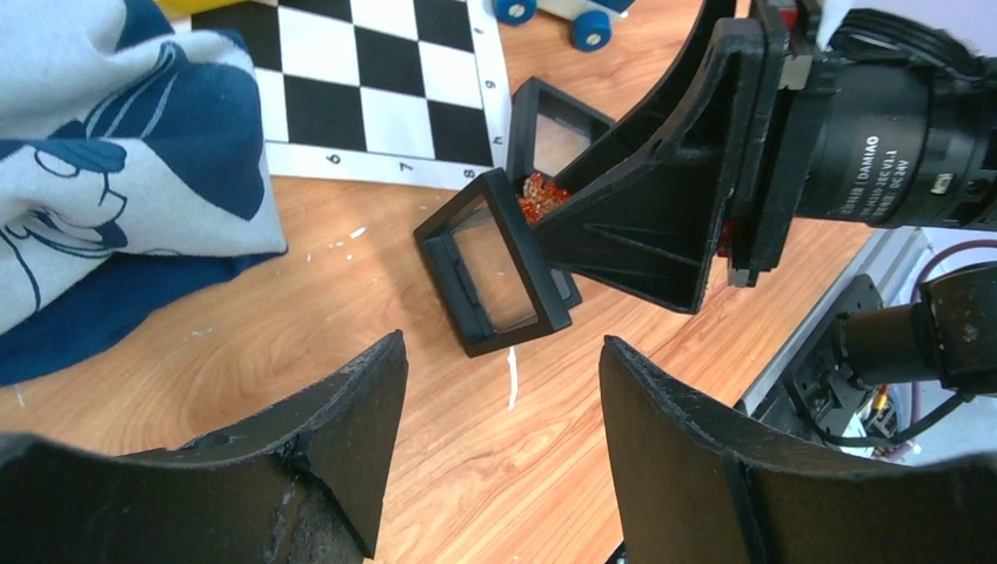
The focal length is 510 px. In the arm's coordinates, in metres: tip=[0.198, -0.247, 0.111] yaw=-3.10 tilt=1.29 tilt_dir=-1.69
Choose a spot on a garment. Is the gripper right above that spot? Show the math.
Garment: at (140, 217)
Spot straight below the gripper: (393, 390)
Gap right in the picture ≈ -0.100 m
Gap up in the picture ≈ 0.033 m
Picture right, in the arm's axes = (cos(yaw), sin(yaw)) = (cos(-3.10), sin(-3.10)) = (-0.999, -0.042)
Picture up, in the arm's axes = (-sin(yaw), cos(yaw)) = (0.042, -0.999)
Move = gap right × picture right + gap up × picture up = -0.100 × (-0.999, -0.042) + 0.033 × (0.042, -0.999) = (0.101, -0.029) m
Goal = tip + move = (0.198, -0.247) + (0.101, -0.029) = (0.299, -0.276) m
Length of the move = √(0.101² + (-0.029)²) = 0.105 m
Lined up (within 0.02 m)? 0.105 ≥ 0.02, so no
